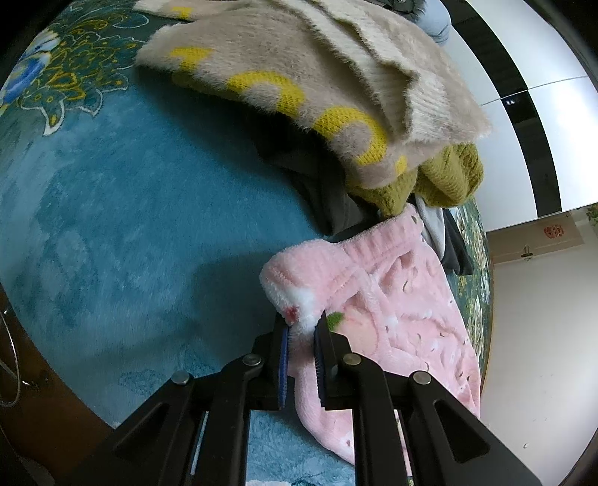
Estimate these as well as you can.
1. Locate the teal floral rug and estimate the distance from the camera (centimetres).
(x=130, y=224), 11.7 cm
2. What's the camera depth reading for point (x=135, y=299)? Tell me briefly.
Close to 11.3 cm.
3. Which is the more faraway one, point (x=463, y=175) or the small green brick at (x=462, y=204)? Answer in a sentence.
I don't see any small green brick in this image.
